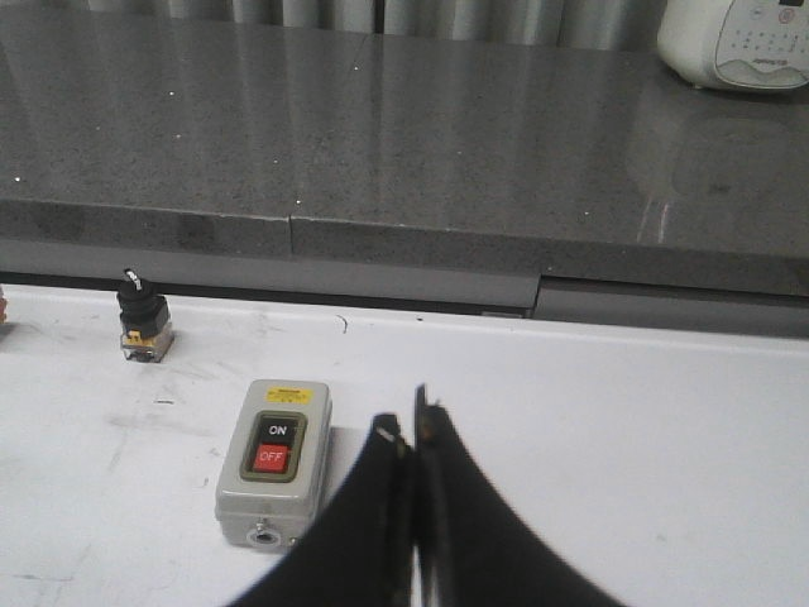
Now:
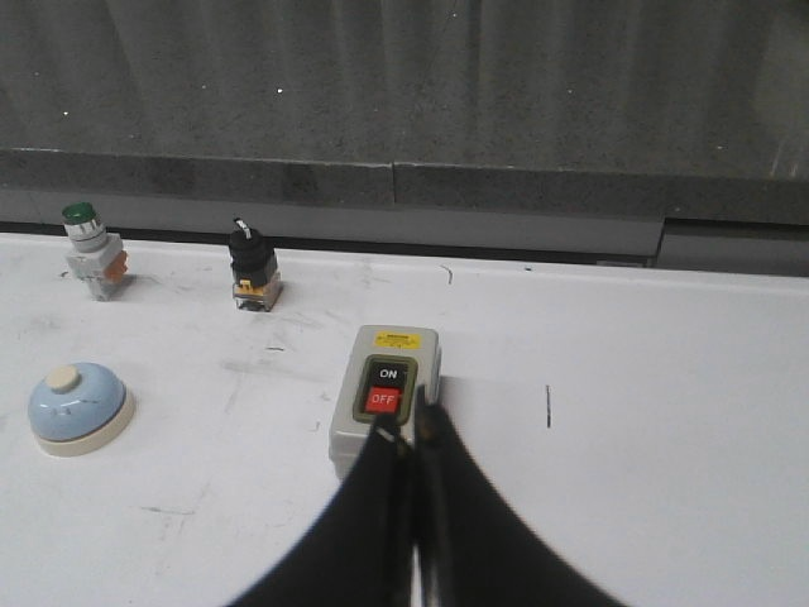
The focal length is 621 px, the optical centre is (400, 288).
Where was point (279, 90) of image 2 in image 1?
[178, 135]
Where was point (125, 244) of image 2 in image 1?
[6, 290]
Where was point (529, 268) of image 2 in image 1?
[420, 318]
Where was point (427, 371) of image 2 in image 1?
[317, 425]
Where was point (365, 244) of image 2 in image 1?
[263, 292]
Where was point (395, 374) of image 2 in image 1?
[284, 431]
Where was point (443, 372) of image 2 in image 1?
[334, 424]
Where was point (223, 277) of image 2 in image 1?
[111, 325]
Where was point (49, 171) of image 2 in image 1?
out of view
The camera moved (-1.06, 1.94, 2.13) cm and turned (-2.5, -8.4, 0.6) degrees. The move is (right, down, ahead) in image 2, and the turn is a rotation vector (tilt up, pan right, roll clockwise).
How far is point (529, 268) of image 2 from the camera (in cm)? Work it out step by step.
Same point in image 1: (420, 318)
Lens distortion: small
Without the rotation = (420, 318) rotated by (2.5, 8.4, -0.6) degrees = (512, 290)
Parallax in y = 290 - 268 = 22 px
Pixels from centre = 290 - 288 = 2 px
Depth = (focal length * move down - pixels from centre * move ahead) / parallax = (621 * 1.94 - 2 * 2.13) / 22 = (1204.74 - 4.26) / 22 = 1200.48 / 22 = 54.6 cm
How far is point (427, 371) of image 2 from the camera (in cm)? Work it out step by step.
Same point in image 1: (317, 425)
Lens distortion: small
Without the rotation = (317, 425) rotated by (2.5, 8.4, -0.6) degrees = (410, 396)
Parallax in y = 396 - 371 = 25 px
Pixels from centre = 396 - 288 = 108 px
Depth = (focal length * move down - pixels from centre * move ahead) / parallax = (621 * 1.94 - 108 * 2.13) / 25 = (1204.74 - 230.04) / 25 = 974.7 / 25 = 39.0 cm
